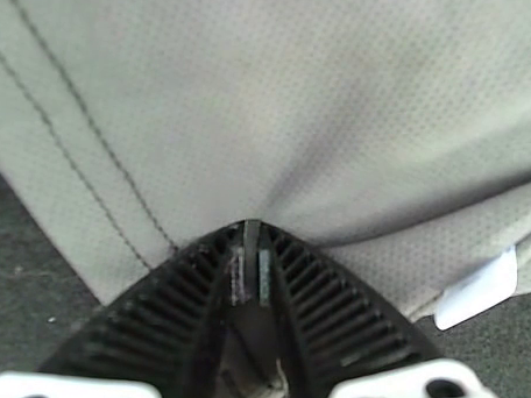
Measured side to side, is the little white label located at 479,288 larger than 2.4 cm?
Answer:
No
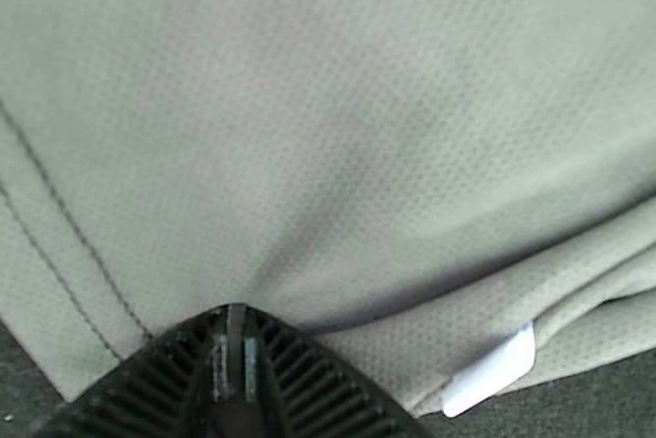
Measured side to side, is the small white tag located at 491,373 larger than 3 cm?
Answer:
No
